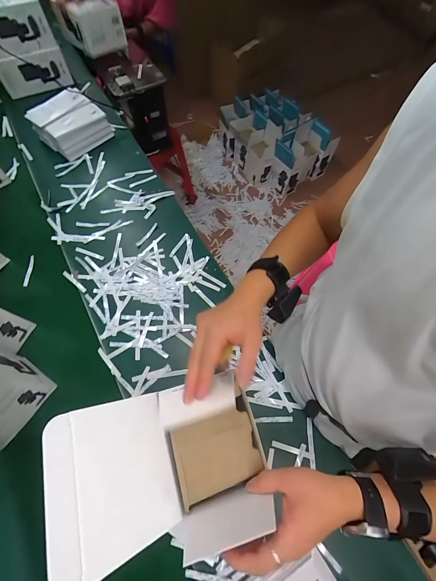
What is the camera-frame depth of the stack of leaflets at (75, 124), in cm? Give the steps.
Edges: (40, 140), (98, 106)
Real span across the view: about 21.7 cm
Span in pixels = sqrt((98 - 40)^2 + (140 - 106)^2) = 67 px
Focal length: about 260 px
Depth = focal length * real span / span in pixels = 260 * 21.7 / 67 = 84.2 cm
